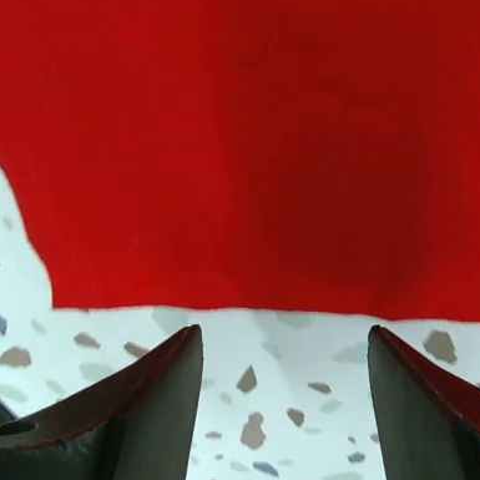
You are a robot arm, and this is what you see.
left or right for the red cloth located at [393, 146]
Right.

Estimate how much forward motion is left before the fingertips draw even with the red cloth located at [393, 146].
Around 3.3 centimeters.

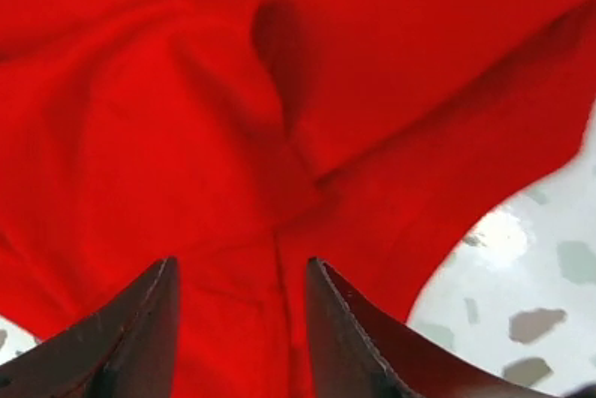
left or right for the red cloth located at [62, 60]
Left.

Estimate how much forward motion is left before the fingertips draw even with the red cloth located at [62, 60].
Around 8.9 centimeters.

